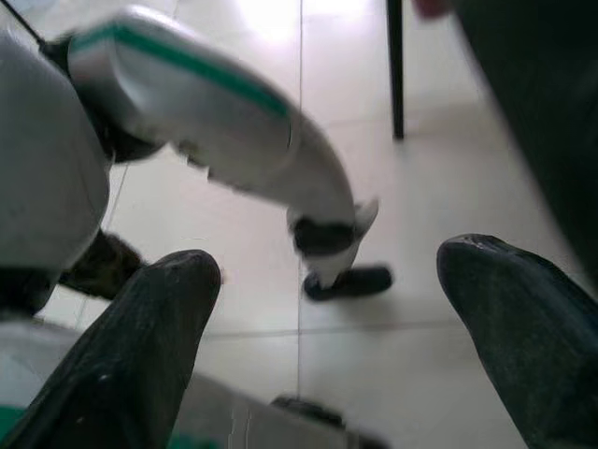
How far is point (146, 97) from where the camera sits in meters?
0.24

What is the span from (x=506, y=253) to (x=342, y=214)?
0.36 metres

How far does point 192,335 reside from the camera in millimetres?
87

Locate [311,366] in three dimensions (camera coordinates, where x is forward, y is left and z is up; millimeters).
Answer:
(728, -25, -282)

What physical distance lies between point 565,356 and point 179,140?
25.3 centimetres

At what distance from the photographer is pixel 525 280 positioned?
72 millimetres

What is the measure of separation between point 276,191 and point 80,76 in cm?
17.2

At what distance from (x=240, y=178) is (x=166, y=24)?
4.81 inches

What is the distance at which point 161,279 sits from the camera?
3.04 inches

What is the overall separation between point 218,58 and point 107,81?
72 millimetres

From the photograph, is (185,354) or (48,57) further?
(48,57)

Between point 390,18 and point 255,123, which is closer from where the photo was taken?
point 255,123

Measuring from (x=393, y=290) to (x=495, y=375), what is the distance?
711 millimetres

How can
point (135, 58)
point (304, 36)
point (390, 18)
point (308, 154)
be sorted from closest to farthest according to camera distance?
point (135, 58), point (308, 154), point (390, 18), point (304, 36)

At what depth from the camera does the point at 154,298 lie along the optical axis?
0.07 m

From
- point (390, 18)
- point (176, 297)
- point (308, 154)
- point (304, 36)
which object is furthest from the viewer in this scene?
point (304, 36)

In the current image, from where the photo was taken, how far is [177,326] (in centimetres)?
7.8

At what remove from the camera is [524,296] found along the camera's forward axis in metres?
0.07

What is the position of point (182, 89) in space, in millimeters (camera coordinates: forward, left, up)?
(242, 75, 85)

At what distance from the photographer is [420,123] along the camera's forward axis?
92.2cm

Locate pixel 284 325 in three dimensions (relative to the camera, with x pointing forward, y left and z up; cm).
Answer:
(76.8, 2.9, -21.5)

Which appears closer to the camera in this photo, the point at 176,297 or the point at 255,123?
the point at 176,297

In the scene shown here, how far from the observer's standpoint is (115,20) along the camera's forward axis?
0.755ft
